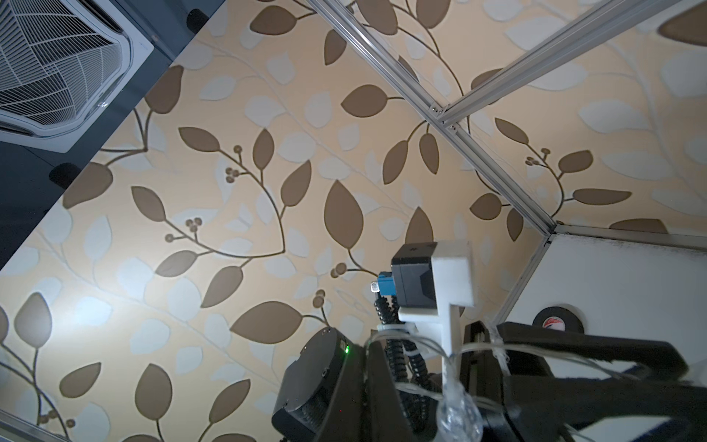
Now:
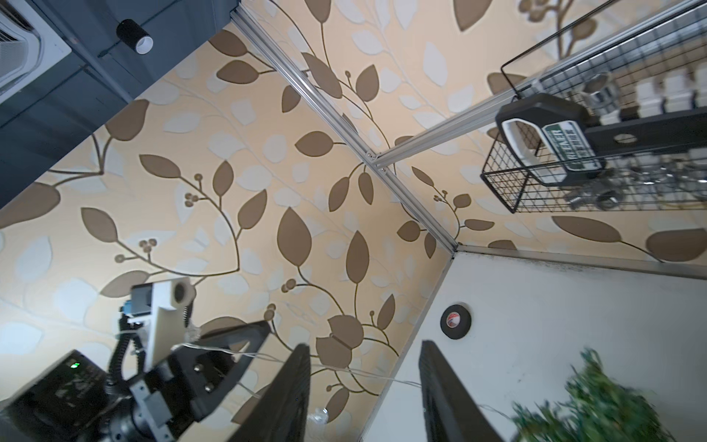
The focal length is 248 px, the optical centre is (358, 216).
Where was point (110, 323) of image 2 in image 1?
[166, 301]
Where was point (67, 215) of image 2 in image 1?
[120, 194]
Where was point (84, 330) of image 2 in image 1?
[144, 306]
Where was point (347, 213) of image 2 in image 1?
[406, 186]
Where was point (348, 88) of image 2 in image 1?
[406, 13]
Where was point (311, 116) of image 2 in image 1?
[359, 66]
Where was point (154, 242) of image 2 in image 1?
[199, 221]
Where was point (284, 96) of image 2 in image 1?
[326, 44]
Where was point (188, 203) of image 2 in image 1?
[229, 179]
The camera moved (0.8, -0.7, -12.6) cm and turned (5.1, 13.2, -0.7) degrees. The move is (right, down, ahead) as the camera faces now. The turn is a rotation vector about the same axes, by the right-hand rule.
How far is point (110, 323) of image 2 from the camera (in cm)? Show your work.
In image 1: (166, 301)
Lens distortion: small
Corrected for the turn = (166, 301) rotated by (-5.1, -13.2, 0.7) degrees = (38, 350)
Disparity in x = 38 − 110 = -72 px
Pixels from centre = 38 − 358 = -320 px
Depth = (focal length × move right − pixels from centre × move ahead) ÷ disparity = (248 × 0.8 − (-320) × (-12.6)) ÷ (-72) = (198.4 − 4032) ÷ (-72) = -3833.6 ÷ (-72) = 53.2 cm
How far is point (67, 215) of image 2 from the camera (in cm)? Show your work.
In image 1: (120, 194)
Lens distortion: small
Corrected for the turn = (120, 194) rotated by (-5.1, -13.2, 0.7) degrees = (-22, 208)
Disparity in x = -22 − 67 = -89 px
Pixels from centre = -22 − 358 = -380 px
Depth = (focal length × move right − pixels from centre × move ahead) ÷ disparity = (248 × 0.8 − (-380) × (-12.6)) ÷ (-89) = (198.4 − 4788) ÷ (-89) = -4589.6 ÷ (-89) = 51.6 cm
